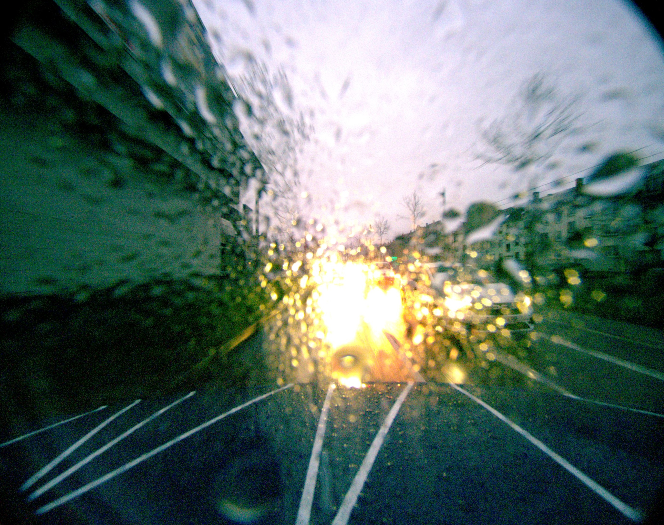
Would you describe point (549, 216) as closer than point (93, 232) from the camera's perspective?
No

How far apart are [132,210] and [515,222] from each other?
2452 inches

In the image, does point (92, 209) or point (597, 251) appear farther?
point (597, 251)

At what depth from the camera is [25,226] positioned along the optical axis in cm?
935

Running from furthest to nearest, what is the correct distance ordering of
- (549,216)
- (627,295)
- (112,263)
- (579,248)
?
(549,216), (579,248), (112,263), (627,295)

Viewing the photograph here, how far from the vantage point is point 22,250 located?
9.24m

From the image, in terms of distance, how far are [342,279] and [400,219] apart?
805cm

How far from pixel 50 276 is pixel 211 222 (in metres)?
15.3

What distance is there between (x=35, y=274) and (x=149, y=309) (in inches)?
238

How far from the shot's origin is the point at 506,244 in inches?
2040

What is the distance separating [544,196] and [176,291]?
6536 centimetres

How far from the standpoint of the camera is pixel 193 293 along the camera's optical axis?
12841 millimetres

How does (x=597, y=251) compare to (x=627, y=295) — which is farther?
(x=597, y=251)

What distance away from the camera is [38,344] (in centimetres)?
477

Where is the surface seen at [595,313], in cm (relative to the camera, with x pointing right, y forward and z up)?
(701, 624, -128)

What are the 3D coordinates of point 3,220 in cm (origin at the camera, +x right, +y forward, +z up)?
(-1235, 873, 168)

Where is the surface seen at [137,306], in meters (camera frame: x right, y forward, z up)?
(-7.40, 8.79, -1.57)

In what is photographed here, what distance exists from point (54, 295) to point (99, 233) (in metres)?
3.79

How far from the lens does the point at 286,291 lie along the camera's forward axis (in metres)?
12.0

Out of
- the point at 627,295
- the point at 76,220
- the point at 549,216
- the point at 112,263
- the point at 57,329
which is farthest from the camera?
the point at 549,216

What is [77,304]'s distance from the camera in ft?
30.1

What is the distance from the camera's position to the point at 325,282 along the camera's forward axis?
68.6 ft

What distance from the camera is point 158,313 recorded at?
7.72 meters
